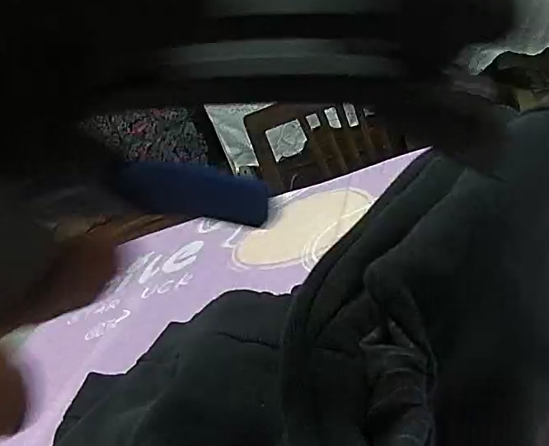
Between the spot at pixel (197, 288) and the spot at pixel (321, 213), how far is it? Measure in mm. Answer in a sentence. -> A straight line from the spot at pixel (321, 213) to the spot at pixel (197, 288) would be 147 millimeters long.
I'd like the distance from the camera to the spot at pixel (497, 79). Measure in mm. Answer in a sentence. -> The spot at pixel (497, 79) appears at a camera distance of 1003 millimeters.
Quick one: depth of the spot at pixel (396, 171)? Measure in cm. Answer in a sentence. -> The distance between the lens and the spot at pixel (396, 171) is 55.0 centimeters.
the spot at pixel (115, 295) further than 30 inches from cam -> Nope
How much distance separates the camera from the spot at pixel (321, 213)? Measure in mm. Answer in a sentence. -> The spot at pixel (321, 213) appears at a camera distance of 525 millimeters.
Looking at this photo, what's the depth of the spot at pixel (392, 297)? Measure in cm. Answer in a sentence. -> Seen from the camera, the spot at pixel (392, 297) lies at a depth of 11.2 centimeters.
